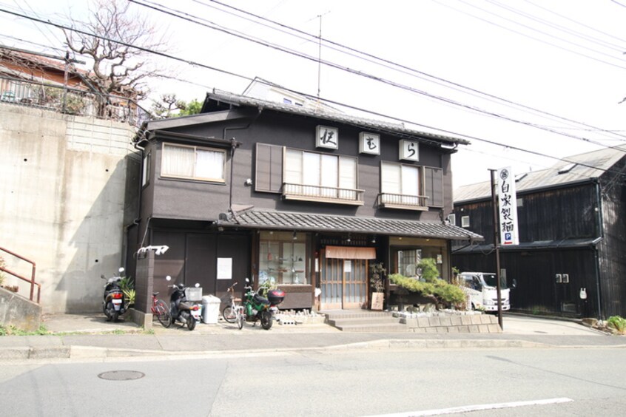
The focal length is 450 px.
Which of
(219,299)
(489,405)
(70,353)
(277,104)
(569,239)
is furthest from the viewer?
(569,239)

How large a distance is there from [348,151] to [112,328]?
10471 mm

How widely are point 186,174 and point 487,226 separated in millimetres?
19919

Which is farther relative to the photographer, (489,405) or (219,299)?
(219,299)

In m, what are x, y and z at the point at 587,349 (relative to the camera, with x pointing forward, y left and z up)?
(14.82, -9.11, -4.68)

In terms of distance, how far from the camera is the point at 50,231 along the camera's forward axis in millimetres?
15023

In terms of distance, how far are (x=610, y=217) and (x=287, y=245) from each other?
1681cm

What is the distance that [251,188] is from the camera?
15.6m

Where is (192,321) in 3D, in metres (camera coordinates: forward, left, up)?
(12.34, 3.34, -3.12)

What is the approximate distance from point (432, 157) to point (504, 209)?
371cm

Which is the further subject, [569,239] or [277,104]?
[569,239]

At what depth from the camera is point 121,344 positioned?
994cm

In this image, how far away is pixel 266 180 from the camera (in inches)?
623

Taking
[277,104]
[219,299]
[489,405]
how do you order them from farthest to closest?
[277,104]
[219,299]
[489,405]

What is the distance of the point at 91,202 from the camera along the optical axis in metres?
15.7

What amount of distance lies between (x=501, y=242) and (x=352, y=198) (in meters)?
6.96

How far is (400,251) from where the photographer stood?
18.3 m

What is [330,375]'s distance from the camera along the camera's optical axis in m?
8.24

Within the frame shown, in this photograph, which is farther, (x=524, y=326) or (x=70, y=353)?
(x=524, y=326)

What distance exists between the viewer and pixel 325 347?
1139 cm

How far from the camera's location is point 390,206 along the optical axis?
18.0 meters

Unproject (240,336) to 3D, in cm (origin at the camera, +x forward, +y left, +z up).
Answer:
(1220, 197, -349)

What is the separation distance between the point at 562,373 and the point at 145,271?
35.4 ft
